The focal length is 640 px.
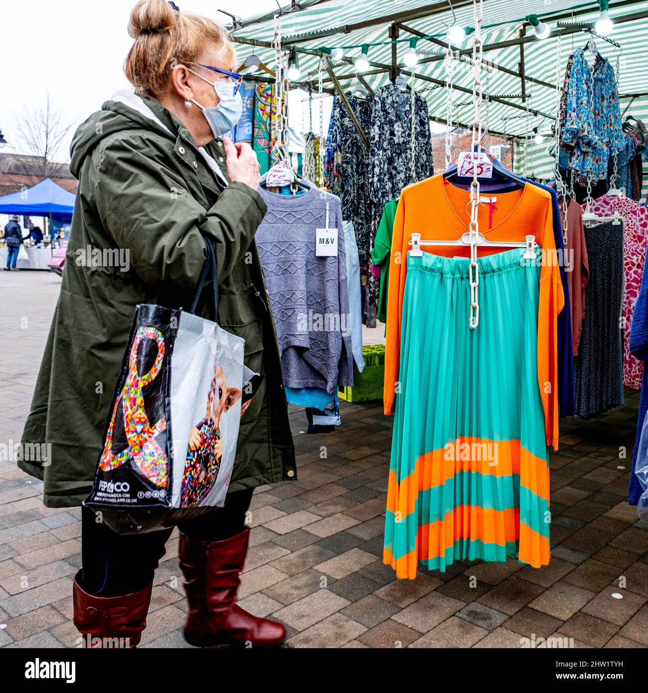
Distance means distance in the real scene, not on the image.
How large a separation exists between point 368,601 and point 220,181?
70.4 inches

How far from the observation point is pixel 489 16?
5.00m

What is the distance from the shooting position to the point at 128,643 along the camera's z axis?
6.33 ft

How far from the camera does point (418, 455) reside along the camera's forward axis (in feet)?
8.83

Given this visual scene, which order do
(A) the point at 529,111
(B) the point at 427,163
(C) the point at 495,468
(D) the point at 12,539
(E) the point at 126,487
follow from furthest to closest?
1. (A) the point at 529,111
2. (B) the point at 427,163
3. (D) the point at 12,539
4. (C) the point at 495,468
5. (E) the point at 126,487

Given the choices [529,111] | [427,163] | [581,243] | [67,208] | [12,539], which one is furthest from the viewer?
[67,208]

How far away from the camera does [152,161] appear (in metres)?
1.65

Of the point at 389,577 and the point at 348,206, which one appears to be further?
the point at 348,206

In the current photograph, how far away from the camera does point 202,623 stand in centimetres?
229

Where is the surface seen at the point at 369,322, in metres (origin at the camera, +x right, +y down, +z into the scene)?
(0.39, -0.21, 5.53)

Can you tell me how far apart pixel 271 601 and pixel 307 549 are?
1.68 feet

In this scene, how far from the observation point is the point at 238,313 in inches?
76.6

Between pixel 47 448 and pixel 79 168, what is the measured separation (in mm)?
772

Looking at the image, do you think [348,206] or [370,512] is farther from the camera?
[348,206]

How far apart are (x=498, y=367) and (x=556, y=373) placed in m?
0.26

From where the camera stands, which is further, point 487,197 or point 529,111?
point 529,111

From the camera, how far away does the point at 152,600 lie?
2.67 metres

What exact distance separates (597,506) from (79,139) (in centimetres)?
333

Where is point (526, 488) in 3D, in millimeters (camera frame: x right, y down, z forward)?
(834, 586, 2643)

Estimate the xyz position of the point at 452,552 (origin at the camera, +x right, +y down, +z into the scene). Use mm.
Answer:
(553, 885, 2758)

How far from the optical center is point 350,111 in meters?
5.14

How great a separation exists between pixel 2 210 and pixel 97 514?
23.4 metres

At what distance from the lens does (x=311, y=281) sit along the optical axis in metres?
3.86
